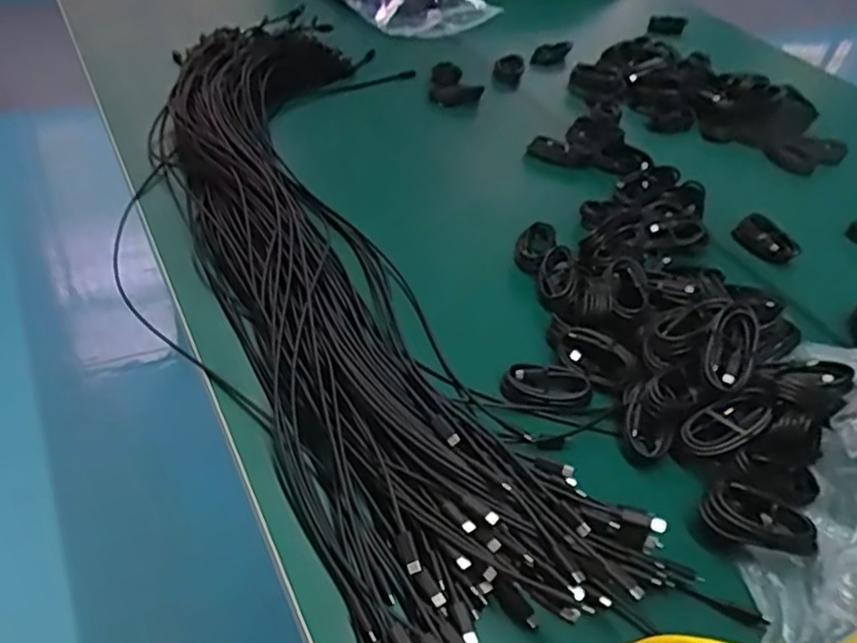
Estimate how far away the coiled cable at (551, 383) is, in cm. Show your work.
Endpoints: (500, 383), (592, 389)
Actual size ≈ 8.0 cm
Size in the image = √((592 − 500)² + (389 − 383)²) = 92 px
Focal length ≈ 690 px
Distance from the camera = focal length × actual size / size in the image = 690 × 8.0 / 92 = 60.0 cm
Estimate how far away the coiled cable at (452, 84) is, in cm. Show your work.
Endpoints: (429, 87), (484, 87)
Actual size ≈ 8.1 cm
Size in the image = 484 − 429 = 55 px
Distance from the camera = focal length × actual size / size in the image = 690 × 8.1 / 55 = 101.6 cm
